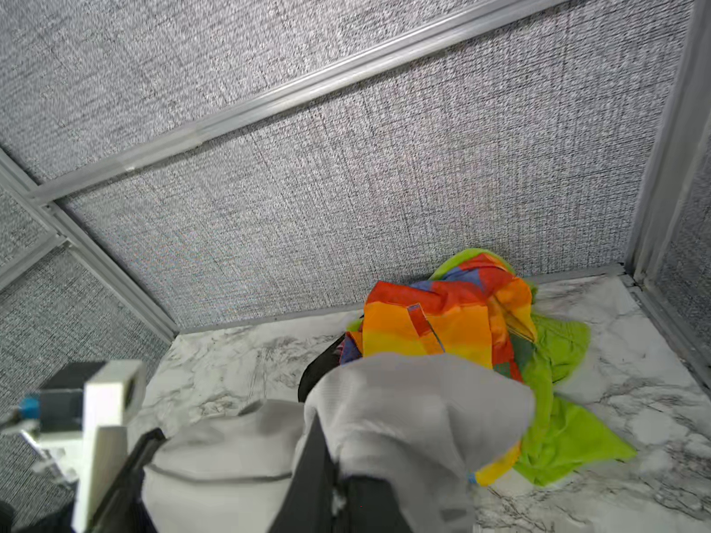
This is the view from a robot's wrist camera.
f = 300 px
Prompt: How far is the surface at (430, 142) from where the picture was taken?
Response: about 20.4 in

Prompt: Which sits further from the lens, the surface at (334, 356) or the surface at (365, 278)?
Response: the surface at (365, 278)

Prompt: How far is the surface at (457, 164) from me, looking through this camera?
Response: about 21.2 in

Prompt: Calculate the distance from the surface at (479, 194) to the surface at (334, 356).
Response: about 15.7 in

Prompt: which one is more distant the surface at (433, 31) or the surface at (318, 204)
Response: the surface at (318, 204)

